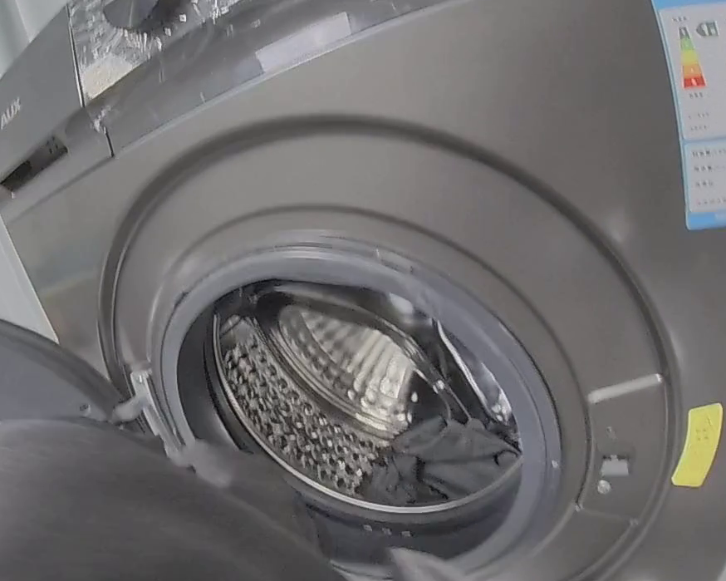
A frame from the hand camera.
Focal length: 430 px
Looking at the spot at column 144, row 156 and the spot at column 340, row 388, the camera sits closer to the spot at column 144, row 156.
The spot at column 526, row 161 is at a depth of 19.6 centimeters.
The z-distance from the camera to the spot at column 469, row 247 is 22.8 centimeters.
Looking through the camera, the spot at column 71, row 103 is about 24.1 centimeters away.
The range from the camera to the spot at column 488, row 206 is 21.4 centimeters.
